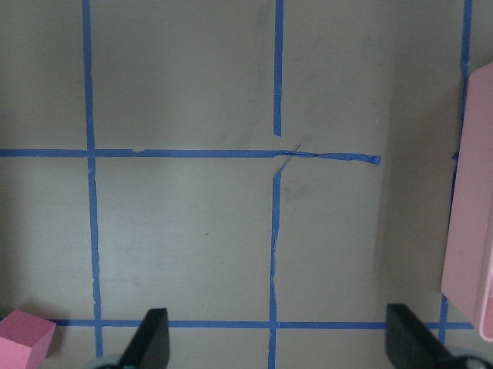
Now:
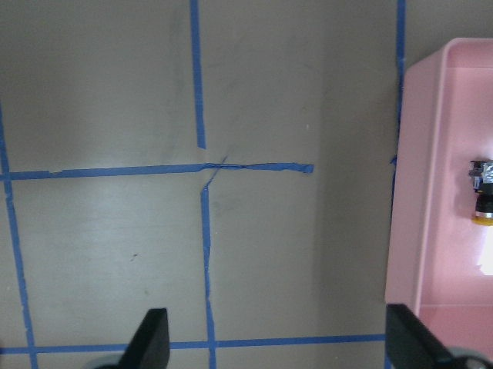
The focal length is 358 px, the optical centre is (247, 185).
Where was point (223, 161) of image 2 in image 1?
[297, 149]
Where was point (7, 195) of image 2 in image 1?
[89, 171]
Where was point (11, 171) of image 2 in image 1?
[96, 147]
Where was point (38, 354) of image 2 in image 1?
[103, 327]
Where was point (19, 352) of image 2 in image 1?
[85, 324]
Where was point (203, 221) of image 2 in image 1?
[273, 205]
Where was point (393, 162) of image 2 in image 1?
[454, 158]
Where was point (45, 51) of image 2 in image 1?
[140, 38]
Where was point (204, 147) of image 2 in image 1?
[280, 134]
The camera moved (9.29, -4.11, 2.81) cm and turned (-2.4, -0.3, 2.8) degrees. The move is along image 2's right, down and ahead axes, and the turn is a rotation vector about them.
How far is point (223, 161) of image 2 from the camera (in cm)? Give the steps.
Match in image 1: (297, 149)
Lens distortion: small
Without the rotation = (297, 149) rotated by (2.4, 0.3, -2.8) degrees = (297, 131)
Parallax in x = 297 − 223 = 74 px
Pixels from centre = 297 − 247 = 50 px
Depth = (focal length × move right − pixels from centre × move ahead) ÷ parallax = (358 × 9.29 − 50 × 2.81) ÷ 74 = (3325.82 − 140.5) ÷ 74 = 3185.32 ÷ 74 = 43.0 cm
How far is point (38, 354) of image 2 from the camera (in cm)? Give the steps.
Match in image 1: (103, 327)
Lens distortion: small
Without the rotation = (103, 327) rotated by (2.4, 0.3, -2.8) degrees = (114, 316)
Parallax in x = 114 − 38 = 76 px
Pixels from centre = 114 − 247 = -133 px
Depth = (focal length × move right − pixels from centre × move ahead) ÷ parallax = (358 × 9.29 − (-133) × 2.81) ÷ 76 = (3325.82 − (-373.73)) ÷ 76 = 3699.55 ÷ 76 = 48.7 cm
